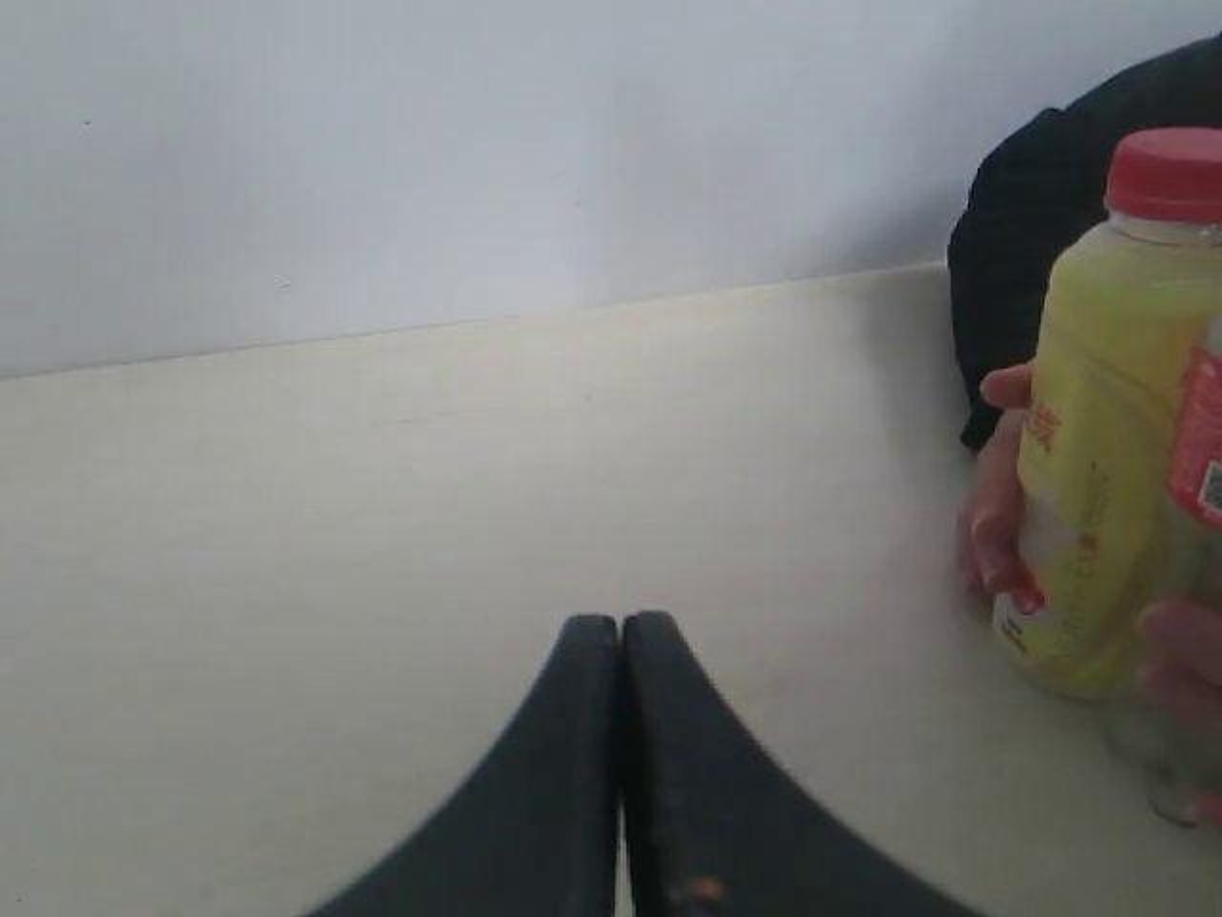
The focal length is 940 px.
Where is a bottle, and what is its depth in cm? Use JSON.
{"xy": [1135, 291], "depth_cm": 28.1}
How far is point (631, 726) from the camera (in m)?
0.10
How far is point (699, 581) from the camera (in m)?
0.42
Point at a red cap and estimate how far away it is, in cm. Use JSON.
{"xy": [1165, 176], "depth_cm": 27.6}
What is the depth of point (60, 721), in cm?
37.3
